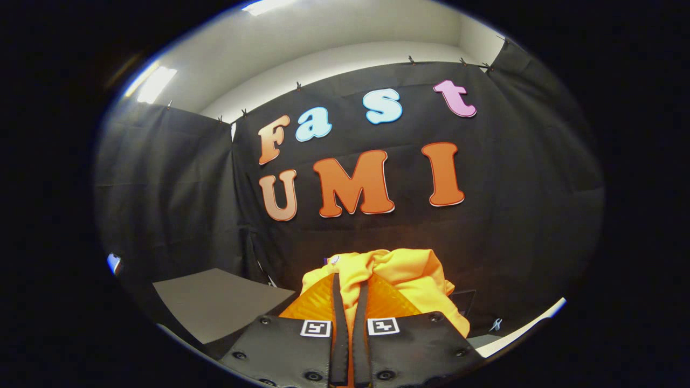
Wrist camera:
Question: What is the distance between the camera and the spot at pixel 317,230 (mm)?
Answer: 910

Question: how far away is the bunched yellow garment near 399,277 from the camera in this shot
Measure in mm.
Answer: 126

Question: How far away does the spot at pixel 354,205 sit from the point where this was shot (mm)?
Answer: 834

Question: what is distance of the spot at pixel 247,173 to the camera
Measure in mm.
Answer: 1075

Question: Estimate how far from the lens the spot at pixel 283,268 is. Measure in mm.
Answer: 1057

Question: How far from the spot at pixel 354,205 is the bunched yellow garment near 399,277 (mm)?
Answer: 709

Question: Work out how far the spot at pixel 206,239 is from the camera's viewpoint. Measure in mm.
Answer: 777

